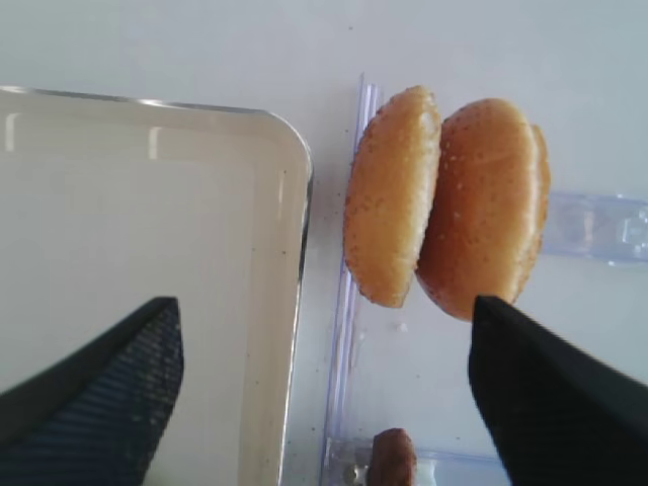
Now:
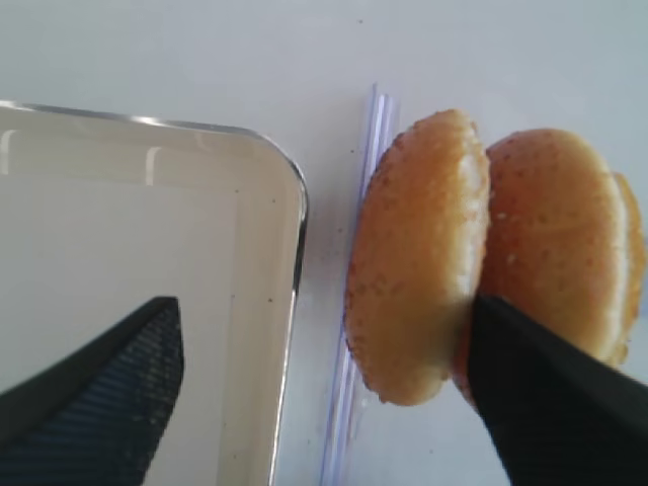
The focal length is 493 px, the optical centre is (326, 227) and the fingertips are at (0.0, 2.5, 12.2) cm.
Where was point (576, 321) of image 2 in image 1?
[504, 221]
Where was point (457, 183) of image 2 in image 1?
[418, 130]
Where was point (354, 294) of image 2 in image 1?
[350, 216]
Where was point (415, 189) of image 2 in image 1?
[390, 136]
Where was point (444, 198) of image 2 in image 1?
[409, 140]
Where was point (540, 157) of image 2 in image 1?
[480, 116]
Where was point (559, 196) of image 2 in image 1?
[491, 140]
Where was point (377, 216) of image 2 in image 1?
[364, 158]
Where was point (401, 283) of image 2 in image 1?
[381, 199]
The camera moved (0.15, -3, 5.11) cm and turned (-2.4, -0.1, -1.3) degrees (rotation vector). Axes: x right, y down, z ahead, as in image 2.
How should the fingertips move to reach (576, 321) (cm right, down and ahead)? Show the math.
In image 1: (504, 221)
Lens distortion: small
Without the rotation = (504, 221) rotated by (2.4, 0.1, 1.3) degrees = (506, 204)
Shift in y = 204 − 321 = -117 px
Pixels from centre = 204 − 227 = -23 px
Depth = (focal length × move down − pixels from centre × move ahead) ÷ shift = (493 × (-3) − (-23) × 5.11) ÷ (-117) = (-1479 − (-117.53)) ÷ (-117) = -1361.47 ÷ (-117) = 11.6 cm
Right of the camera = (x − centre x) × depth ÷ focal length = (576 − 326) × 11.6 ÷ 493 = 5.9 cm
Down from the camera = (y − centre y) × depth ÷ focal length = (321 − 227) × 11.6 ÷ 493 = 2.2 cm
From the fingertips = (right, down, depth) − fingertips = (5.9, 2.2, 11.6) − (0.0, 2.5, 12.2) = (5.9, -0.3, -0.6) cm
Between the fingers? no
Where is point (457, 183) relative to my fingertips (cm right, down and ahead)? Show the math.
In image 1: (418, 130)
Lens distortion: small
Without the rotation = (418, 130) rotated by (2.4, 0.1, 1.3) degrees = (422, 110)
Shift in y = 110 − 183 = -73 px
Pixels from centre = 110 − 227 = -117 px
Depth = (focal length × move down − pixels from centre × move ahead) ÷ shift = (493 × (-3) − (-117) × 5.11) ÷ (-73) = (-1479 − (-597.87)) ÷ (-73) = -881.13 ÷ (-73) = 12.1 cm
Right of the camera = (x − centre x) × depth ÷ focal length = (457 − 326) × 12.1 ÷ 493 = 3.2 cm
Down from the camera = (y − centre y) × depth ÷ focal length = (183 − 227) × 12.1 ÷ 493 = -1.1 cm
From the fingertips = (right, down, depth) − fingertips = (3.2, -1.1, 12.1) − (0.0, 2.5, 12.2) = (3.2, -3.6, -0.1) cm
Between the fingers? no
